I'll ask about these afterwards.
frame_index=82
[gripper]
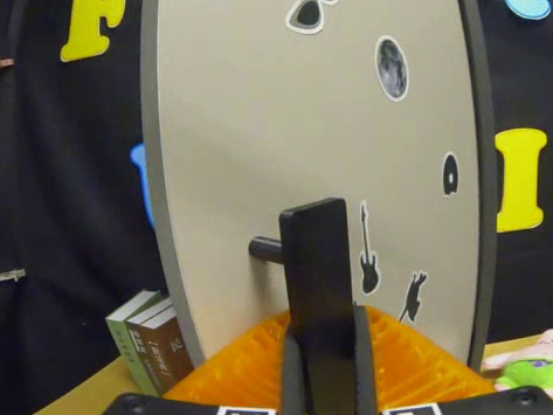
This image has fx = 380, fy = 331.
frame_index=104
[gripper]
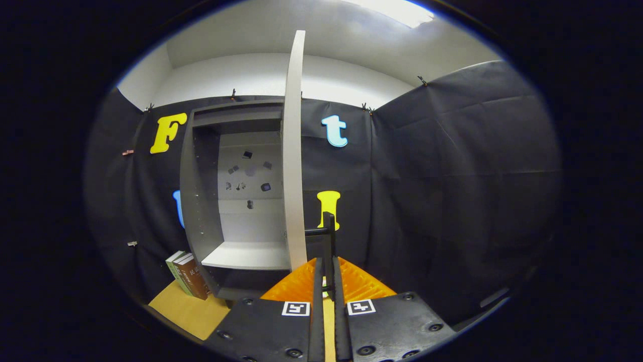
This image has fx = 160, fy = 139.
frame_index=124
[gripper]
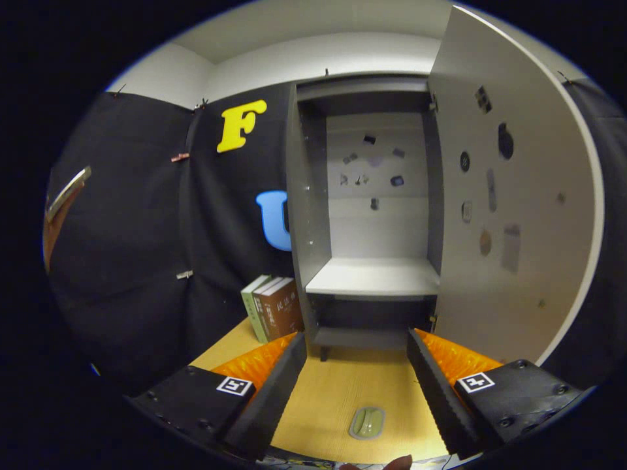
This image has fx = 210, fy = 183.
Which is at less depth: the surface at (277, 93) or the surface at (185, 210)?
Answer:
The surface at (277, 93)
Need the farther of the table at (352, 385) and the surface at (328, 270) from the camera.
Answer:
The surface at (328, 270)
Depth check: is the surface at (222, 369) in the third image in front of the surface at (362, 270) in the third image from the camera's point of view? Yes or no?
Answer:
Yes
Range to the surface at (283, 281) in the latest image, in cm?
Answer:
70.0 centimetres
